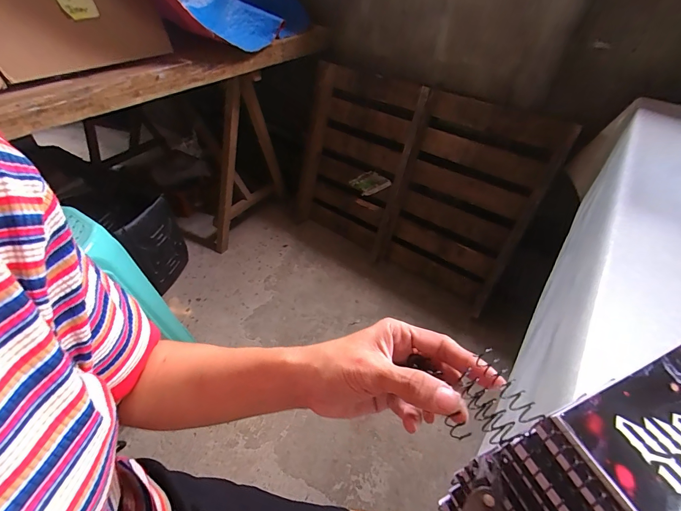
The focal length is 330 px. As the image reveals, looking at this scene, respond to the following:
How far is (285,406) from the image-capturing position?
0.260 metres

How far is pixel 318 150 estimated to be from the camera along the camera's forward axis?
5.116 feet

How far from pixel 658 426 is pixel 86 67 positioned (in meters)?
1.124

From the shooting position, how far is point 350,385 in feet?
0.702

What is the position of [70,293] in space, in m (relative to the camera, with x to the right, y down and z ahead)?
(-0.170, 0.024, 0.207)

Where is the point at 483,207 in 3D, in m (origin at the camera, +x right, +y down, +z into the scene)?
(0.534, -0.181, 1.229)

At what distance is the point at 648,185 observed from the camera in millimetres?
535

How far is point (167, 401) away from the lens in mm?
282

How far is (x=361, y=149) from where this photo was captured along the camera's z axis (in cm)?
142.9

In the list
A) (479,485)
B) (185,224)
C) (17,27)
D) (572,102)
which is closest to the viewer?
(479,485)

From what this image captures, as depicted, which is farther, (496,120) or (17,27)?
(496,120)

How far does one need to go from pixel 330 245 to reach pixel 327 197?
0.796 ft

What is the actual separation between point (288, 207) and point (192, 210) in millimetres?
483

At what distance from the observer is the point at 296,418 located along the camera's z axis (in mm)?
1032

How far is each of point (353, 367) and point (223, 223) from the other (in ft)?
4.375

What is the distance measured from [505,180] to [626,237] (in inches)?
30.42

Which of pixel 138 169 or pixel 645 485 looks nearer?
pixel 645 485

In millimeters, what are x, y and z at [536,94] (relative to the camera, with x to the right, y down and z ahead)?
(656, -540, 1100)

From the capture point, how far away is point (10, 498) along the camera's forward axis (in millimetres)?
152

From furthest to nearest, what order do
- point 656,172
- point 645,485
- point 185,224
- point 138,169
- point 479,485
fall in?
point 138,169 > point 185,224 > point 656,172 > point 479,485 > point 645,485

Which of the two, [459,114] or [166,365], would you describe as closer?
[166,365]

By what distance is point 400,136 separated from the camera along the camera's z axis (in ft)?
4.298

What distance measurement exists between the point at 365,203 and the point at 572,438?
140.3cm
